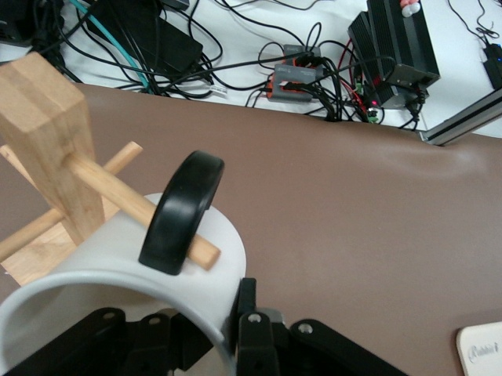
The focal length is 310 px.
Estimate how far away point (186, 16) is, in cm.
60.5
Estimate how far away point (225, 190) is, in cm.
49.9
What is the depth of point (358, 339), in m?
0.494
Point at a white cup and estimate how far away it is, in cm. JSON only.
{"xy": [102, 276], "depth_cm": 10.1}
